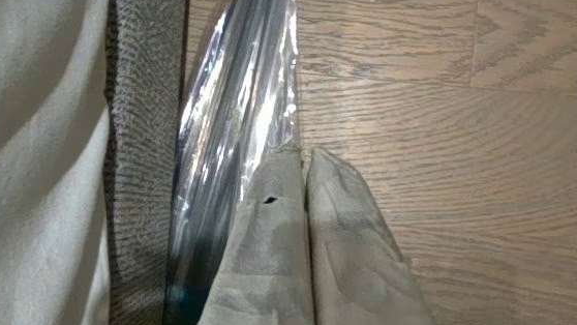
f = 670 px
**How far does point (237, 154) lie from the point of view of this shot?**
approx. 60.6cm

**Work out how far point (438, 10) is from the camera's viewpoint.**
approx. 64.6cm

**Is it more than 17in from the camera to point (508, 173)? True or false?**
true

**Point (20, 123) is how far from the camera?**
approx. 19.4cm

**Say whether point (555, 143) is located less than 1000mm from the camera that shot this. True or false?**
true

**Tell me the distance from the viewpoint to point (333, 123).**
approx. 63.7cm

